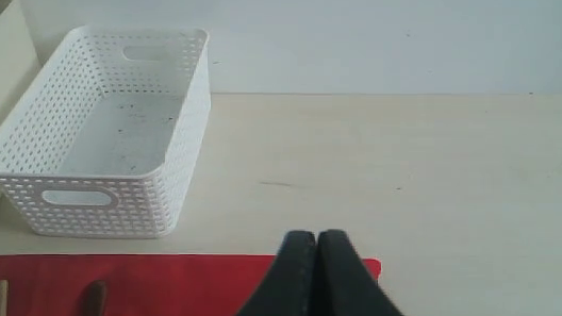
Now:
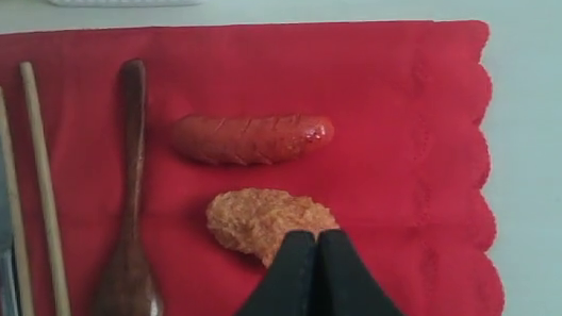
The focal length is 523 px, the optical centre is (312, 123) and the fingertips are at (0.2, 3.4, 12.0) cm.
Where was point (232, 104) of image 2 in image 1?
out of view
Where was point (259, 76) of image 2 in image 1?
[202, 296]
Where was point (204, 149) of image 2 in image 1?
out of view
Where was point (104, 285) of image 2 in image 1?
out of view
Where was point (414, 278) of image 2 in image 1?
out of view
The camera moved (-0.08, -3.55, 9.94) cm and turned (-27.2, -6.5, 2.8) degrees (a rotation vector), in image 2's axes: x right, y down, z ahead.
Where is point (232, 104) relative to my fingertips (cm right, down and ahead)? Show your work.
Same point in image 1: out of view, so can't triangulate
Estimated depth ≈ 32.6 cm
Right of the camera = (x − centre x) × depth / focal length = (232 − 312) × 32.6 / 523 = -5.0 cm
Down from the camera = (y − centre y) × depth / focal length = (104 − 123) × 32.6 / 523 = -1.2 cm
Offset = (right, down, depth) − fingertips = (-5.0, -1.2, 32.6) − (0.2, 3.4, 12.0) = (-5.2, -4.6, 20.6) cm
Would the fingertips close on that exact spot? no
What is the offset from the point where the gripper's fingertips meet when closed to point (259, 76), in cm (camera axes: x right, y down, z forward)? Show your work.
Same point in image 1: (202, 296)
Lens distortion: small
Corrected for the turn = (202, 296) rotated by (27.2, 6.5, -2.8) degrees = (269, 44)
Parallax in y = 44 − 76 = -32 px
Pixels from centre = 44 − 123 = -79 px
Depth = (focal length × move down − pixels from centre × move ahead) / parallax = (523 × (-3.55) − (-79) × 9.94) / (-32) = (-1856.65 − (-785.26)) / (-32) = -1071.39 / (-32) = 33.5 cm
Right of the camera = (x − centre x) × depth / focal length = (259 − 312) × 33.5 / 523 = -3.4 cm
Down from the camera = (y − centre y) × depth / focal length = (76 − 123) × 33.5 / 523 = -3.0 cm
Offset = (right, down, depth) − fingertips = (-3.4, -3.0, 33.5) − (0.2, 3.4, 12.0) = (-3.6, -6.4, 21.5) cm
Would the fingertips close on that exact spot? no
